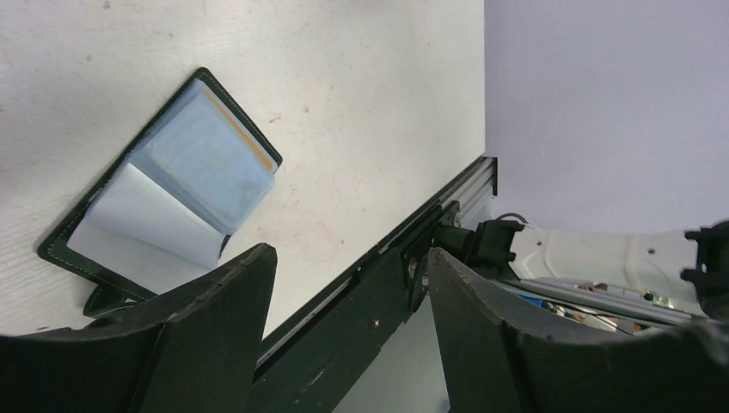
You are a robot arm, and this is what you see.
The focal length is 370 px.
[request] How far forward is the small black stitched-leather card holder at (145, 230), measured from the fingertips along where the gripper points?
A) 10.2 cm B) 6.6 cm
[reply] B) 6.6 cm
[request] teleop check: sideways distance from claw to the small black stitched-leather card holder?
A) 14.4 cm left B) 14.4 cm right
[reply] A) 14.4 cm left
